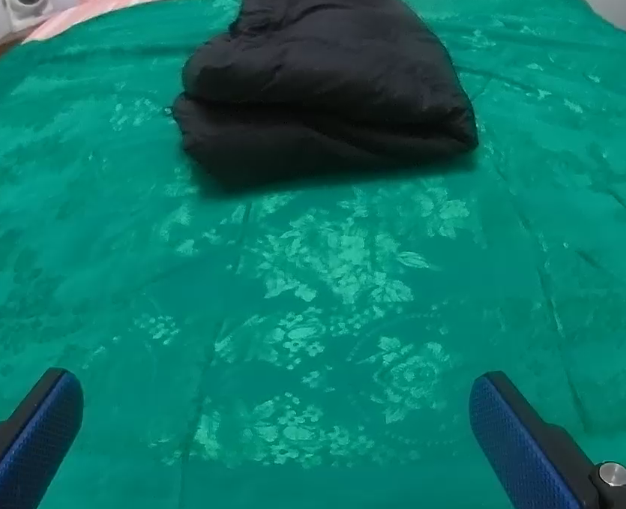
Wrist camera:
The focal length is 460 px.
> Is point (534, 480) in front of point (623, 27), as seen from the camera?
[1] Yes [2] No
[1]
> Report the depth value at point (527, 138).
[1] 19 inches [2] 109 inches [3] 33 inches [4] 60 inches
[1]
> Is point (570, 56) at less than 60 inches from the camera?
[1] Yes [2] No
[1]
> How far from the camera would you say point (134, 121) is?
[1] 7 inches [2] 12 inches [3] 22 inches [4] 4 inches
[3]
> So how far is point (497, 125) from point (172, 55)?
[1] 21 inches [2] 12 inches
[1]
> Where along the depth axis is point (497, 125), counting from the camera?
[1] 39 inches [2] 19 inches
[2]
